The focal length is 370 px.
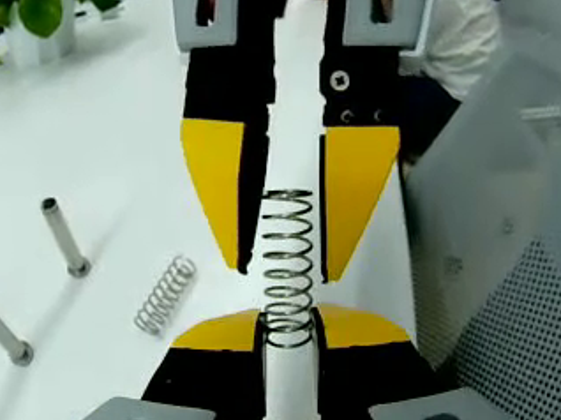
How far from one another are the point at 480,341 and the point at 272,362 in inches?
4.76

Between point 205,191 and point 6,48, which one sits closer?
point 205,191

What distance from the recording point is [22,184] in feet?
0.959

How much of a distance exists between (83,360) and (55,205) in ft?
0.302

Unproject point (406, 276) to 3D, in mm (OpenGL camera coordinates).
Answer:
(82, -46, -237)

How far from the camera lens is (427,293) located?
23.9cm

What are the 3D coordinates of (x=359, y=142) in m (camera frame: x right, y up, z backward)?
(0.021, 0.018, -0.099)

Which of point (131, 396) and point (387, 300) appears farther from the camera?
point (387, 300)

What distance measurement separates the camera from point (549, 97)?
0.186 meters

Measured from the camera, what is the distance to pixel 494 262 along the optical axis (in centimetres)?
20.5

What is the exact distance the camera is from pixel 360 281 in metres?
0.236

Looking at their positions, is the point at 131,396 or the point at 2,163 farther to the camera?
the point at 2,163

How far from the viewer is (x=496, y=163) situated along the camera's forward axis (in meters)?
0.221

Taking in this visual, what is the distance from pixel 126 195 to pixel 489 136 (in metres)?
0.283

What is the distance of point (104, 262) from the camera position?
0.239m

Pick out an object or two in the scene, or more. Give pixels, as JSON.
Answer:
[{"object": "small silver steel coil spring", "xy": [290, 269]}]

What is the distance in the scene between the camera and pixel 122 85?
1.486 feet

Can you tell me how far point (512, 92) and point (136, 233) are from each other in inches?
11.27
